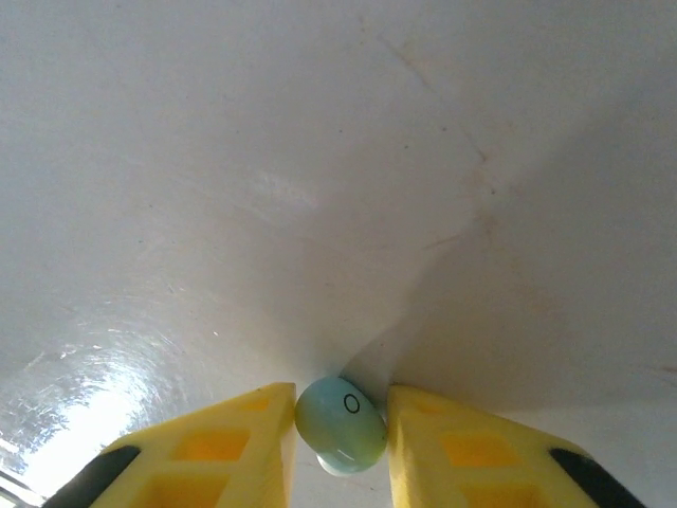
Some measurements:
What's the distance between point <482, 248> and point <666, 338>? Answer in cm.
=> 3.1
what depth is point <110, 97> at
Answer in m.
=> 0.076
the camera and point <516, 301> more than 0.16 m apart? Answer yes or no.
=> No
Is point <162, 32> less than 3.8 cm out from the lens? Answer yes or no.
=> No
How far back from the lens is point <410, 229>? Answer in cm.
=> 6.8
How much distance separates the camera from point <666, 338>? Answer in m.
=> 0.063
